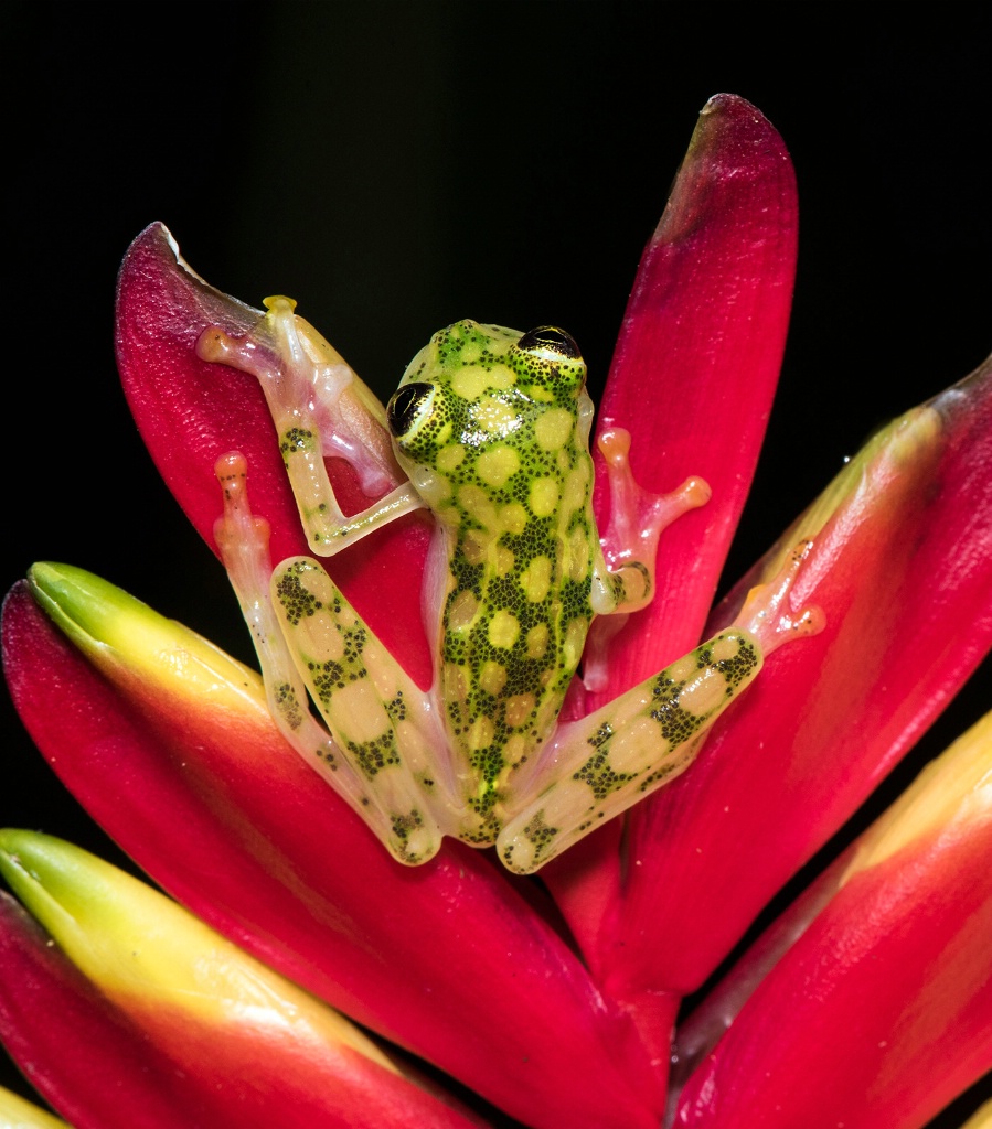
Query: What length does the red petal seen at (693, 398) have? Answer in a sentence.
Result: Based on the photo, the length of the red petal seen at (693, 398) is estimated at 3.7 centimetres.
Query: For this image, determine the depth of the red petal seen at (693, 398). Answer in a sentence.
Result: The distance from the camera to the red petal seen at (693, 398) is 8.3 centimetres.
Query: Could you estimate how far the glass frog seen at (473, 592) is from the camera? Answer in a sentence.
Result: From the viewpoint of this photo, the glass frog seen at (473, 592) is 8.6 centimetres away.
